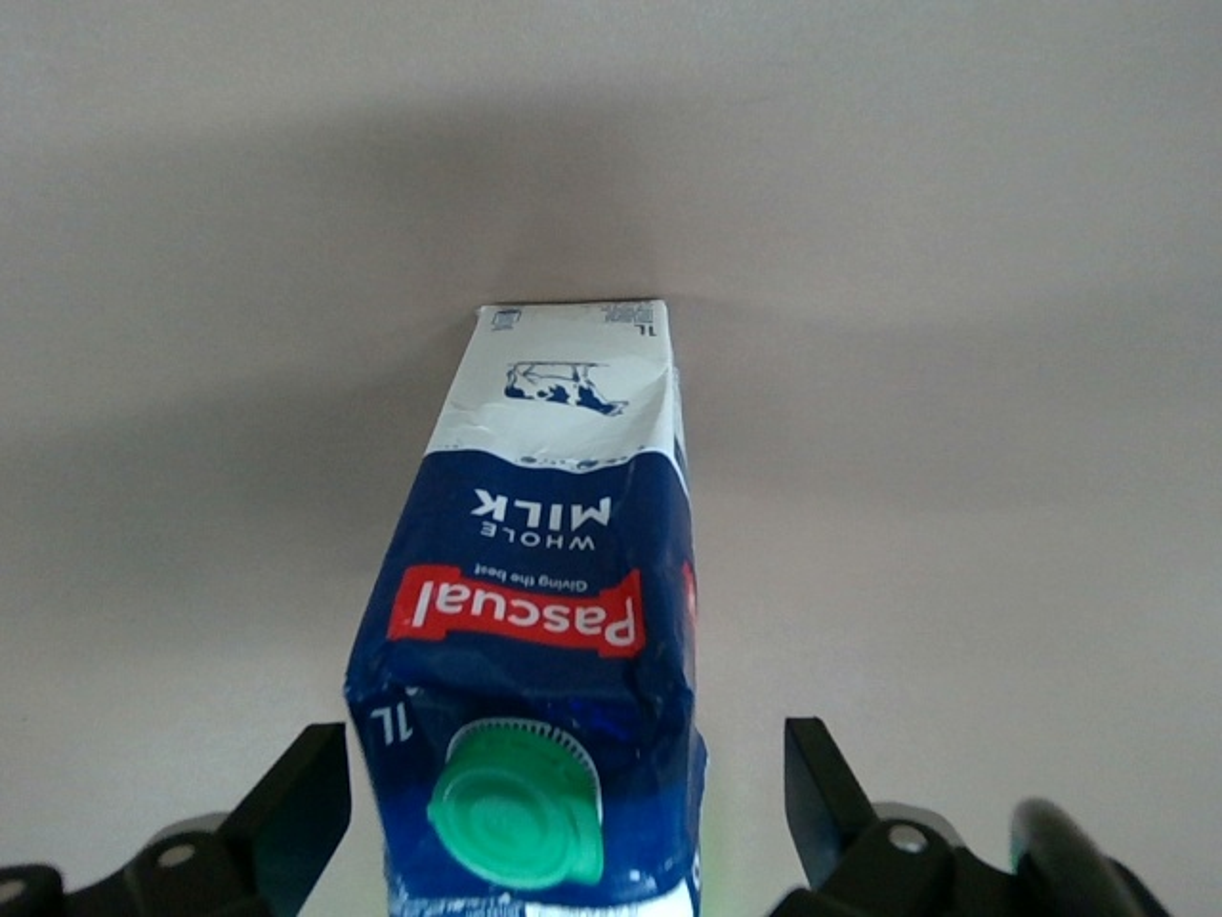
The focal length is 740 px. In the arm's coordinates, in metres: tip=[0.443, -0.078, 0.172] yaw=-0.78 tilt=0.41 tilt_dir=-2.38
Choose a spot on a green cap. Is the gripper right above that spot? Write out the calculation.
Green cap: at (516, 807)
Going straight down, the gripper lands at: (566, 730)
Gap right in the image ~ -0.007 m
Gap up in the image ~ 0.011 m, ignoring height (the point only appears below the landing spot because of the viewpoint)
Image right, in the arm's axes = (cos(yaw), sin(yaw)) = (cos(-0.78), sin(-0.78)) = (0.711, -0.703)
Image up, in the arm's axes = (-sin(yaw), cos(yaw)) = (0.703, 0.711)
Move = gap right * image right + gap up * image up = -0.007 * (0.711, -0.703) + 0.011 * (0.703, 0.711) = (0.003, 0.013) m
Goal = tip + move = (0.443, -0.078) + (0.003, 0.013) = (0.446, -0.065) m
Distance to move = sqrt(0.003**2 + 0.013**2) = 0.013 m
Lined up (within 0.02 m)? 0.013 < 0.02, so yes
